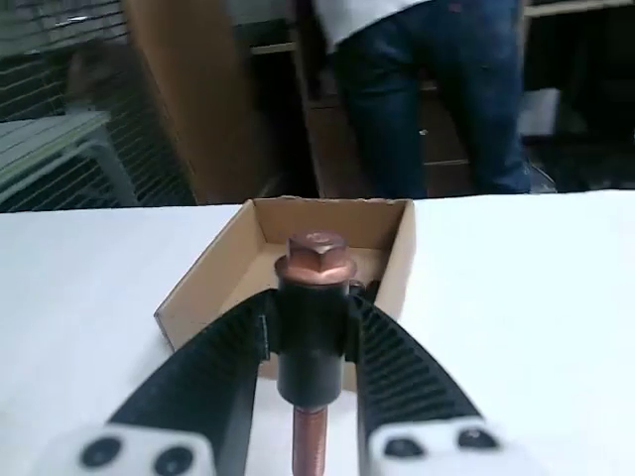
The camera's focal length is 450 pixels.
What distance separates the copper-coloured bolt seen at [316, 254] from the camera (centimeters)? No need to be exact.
12 cm
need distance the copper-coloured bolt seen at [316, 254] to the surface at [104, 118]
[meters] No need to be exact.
1.23 m
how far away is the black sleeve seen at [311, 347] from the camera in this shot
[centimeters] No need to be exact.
13 cm
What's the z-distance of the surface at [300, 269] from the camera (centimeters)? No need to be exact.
13 cm
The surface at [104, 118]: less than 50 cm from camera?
no
